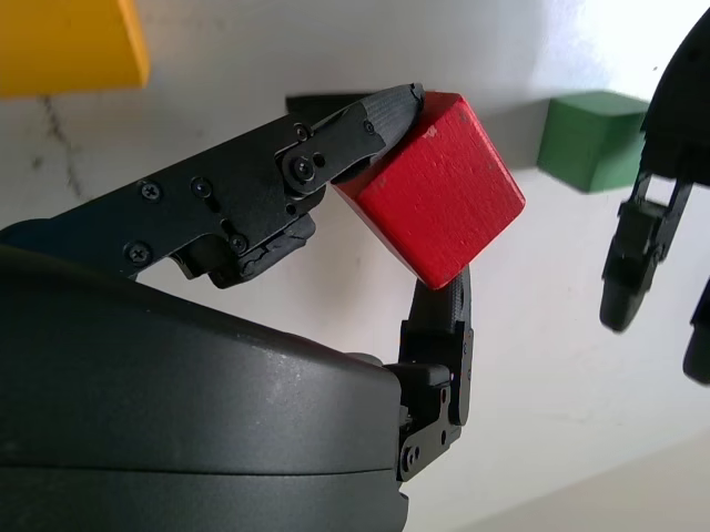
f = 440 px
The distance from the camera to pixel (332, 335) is 325mm.
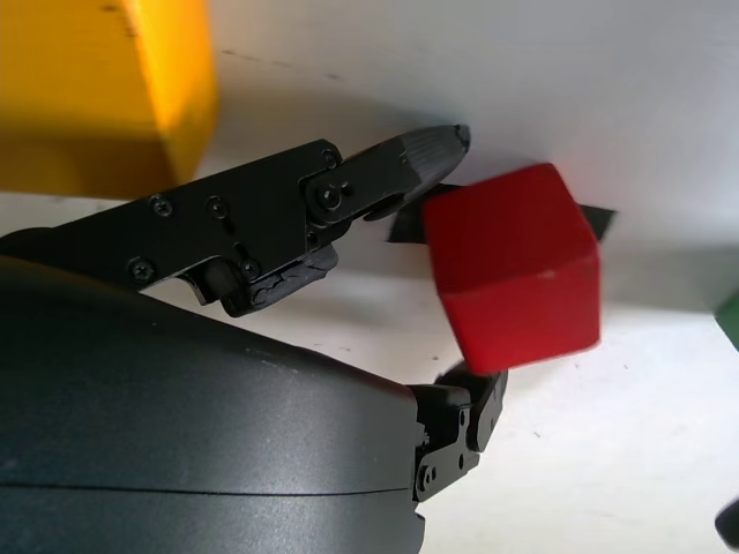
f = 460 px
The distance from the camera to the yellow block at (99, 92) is 83mm.
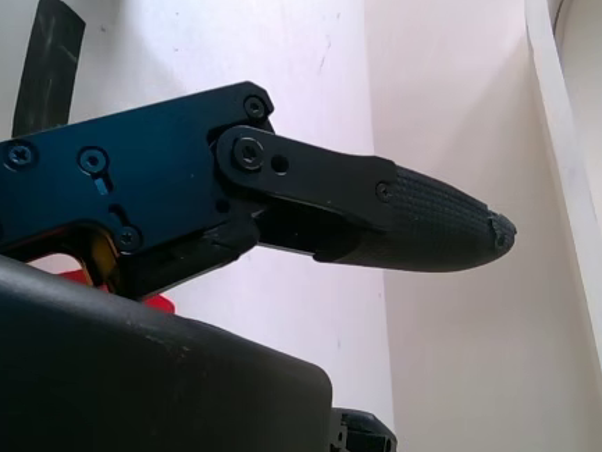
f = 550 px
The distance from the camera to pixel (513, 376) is 701mm.
